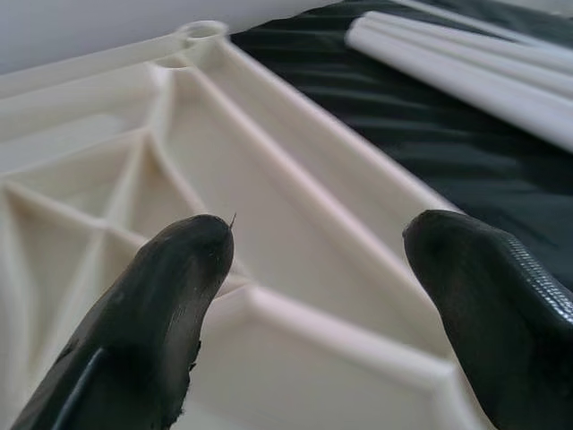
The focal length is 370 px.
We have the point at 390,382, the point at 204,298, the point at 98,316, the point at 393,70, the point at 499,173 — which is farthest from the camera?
the point at 393,70

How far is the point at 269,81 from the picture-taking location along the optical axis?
1.077 ft

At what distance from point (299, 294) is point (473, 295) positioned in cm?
13.3

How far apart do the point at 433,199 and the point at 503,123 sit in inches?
6.67

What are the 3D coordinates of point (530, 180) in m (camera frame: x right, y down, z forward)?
(0.184, -0.025, 0.279)

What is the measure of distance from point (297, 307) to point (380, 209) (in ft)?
0.28

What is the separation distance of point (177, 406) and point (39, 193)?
256 millimetres

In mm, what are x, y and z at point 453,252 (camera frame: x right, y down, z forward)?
(35, 9, 79)

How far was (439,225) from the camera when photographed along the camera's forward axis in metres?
0.09

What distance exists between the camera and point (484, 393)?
2.72 inches

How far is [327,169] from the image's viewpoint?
10.24 inches

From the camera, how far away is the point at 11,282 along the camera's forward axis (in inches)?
7.65

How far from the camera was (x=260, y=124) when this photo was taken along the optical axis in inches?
12.16

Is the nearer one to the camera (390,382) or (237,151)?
(390,382)

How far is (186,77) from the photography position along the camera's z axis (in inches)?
14.87

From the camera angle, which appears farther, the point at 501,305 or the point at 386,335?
the point at 386,335

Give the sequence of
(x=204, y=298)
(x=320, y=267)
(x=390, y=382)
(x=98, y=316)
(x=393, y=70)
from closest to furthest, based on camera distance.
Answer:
(x=98, y=316) → (x=204, y=298) → (x=390, y=382) → (x=320, y=267) → (x=393, y=70)

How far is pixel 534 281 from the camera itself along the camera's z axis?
0.06 meters

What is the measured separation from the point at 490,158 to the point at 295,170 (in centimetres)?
16.5

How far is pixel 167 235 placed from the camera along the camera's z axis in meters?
0.08

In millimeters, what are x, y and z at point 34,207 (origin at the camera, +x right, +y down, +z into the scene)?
(-178, -4, 250)

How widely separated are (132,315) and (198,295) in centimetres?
1.9

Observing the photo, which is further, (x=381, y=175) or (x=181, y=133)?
(x=181, y=133)
